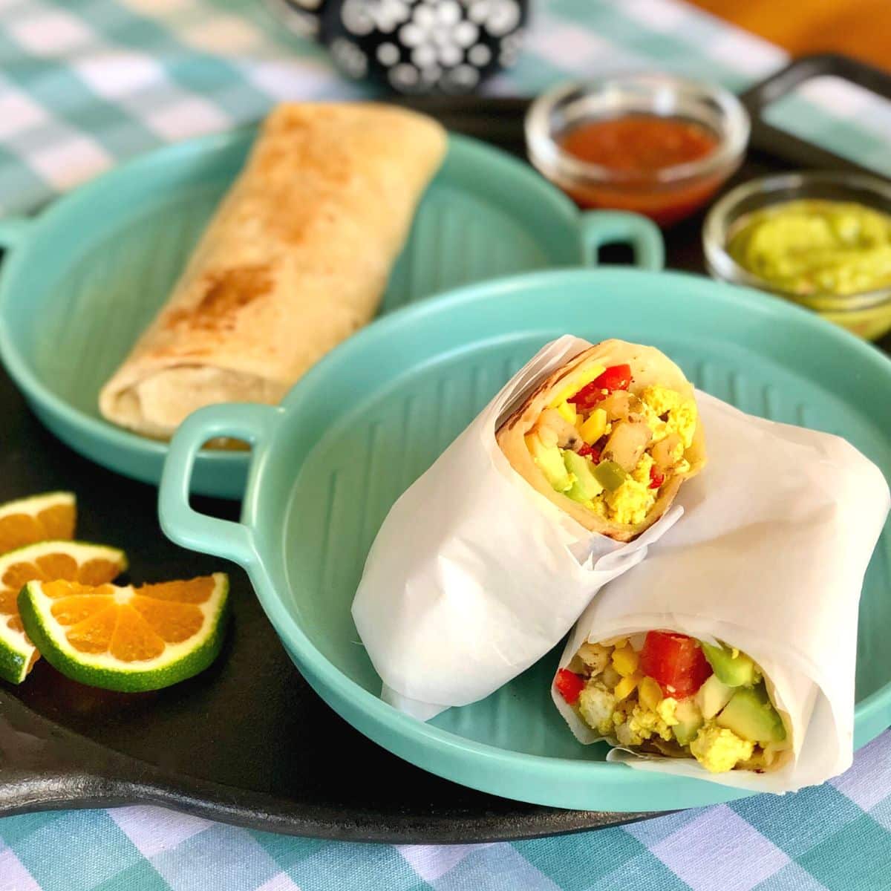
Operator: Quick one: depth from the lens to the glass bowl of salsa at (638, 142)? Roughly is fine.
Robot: roughly 71 cm
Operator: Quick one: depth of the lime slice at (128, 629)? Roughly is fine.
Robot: roughly 51 cm
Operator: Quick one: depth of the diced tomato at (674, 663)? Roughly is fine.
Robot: roughly 44 cm
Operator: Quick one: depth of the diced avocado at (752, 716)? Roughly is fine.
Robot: roughly 44 cm
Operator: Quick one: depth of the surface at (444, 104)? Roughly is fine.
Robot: roughly 74 cm
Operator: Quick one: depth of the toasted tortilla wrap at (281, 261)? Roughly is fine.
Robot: roughly 61 cm
